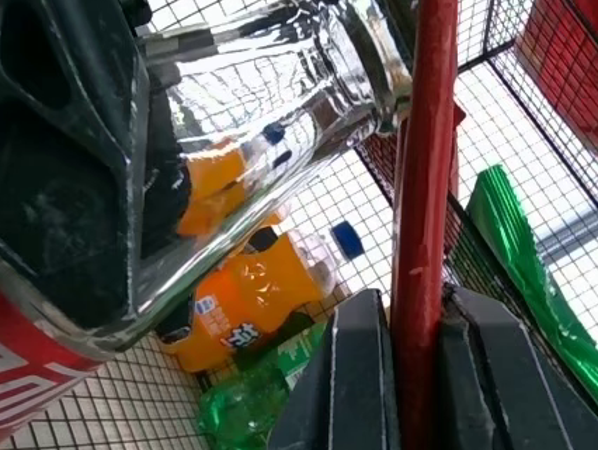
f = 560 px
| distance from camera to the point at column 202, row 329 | 0.399 m |
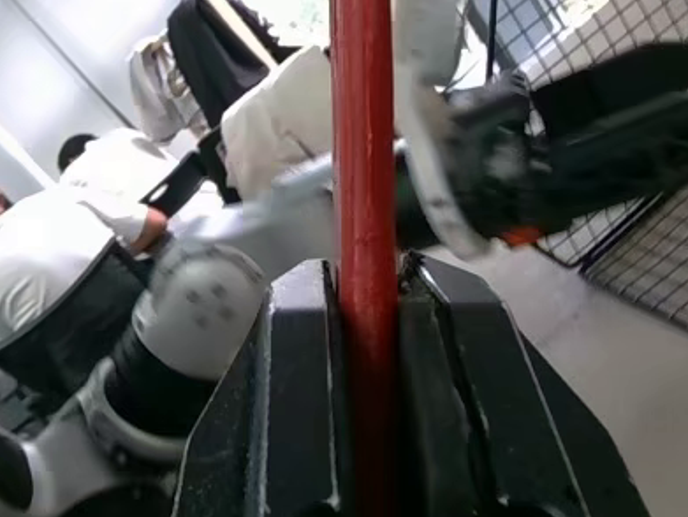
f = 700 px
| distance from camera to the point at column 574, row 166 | 0.232 m |
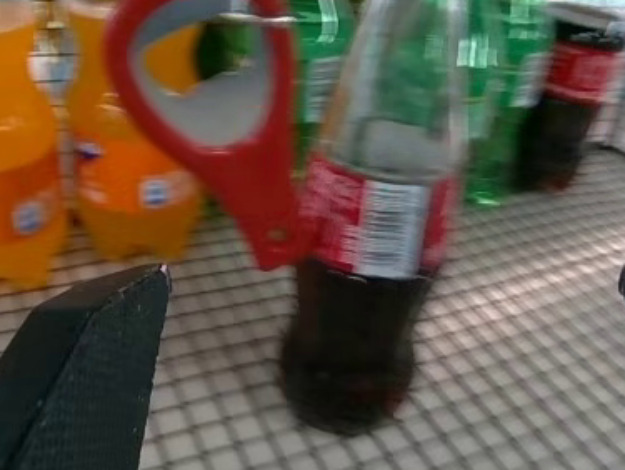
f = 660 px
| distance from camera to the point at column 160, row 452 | 0.233 m |
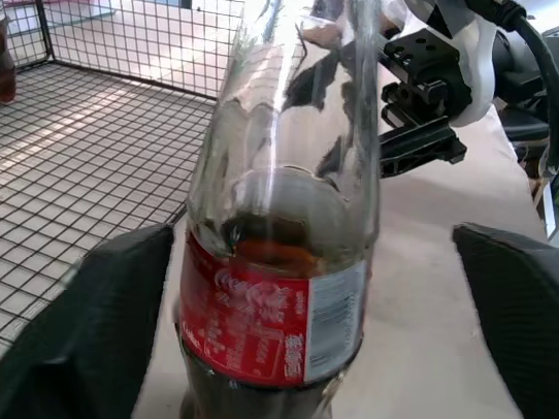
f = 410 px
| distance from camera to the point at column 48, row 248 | 0.226 m |
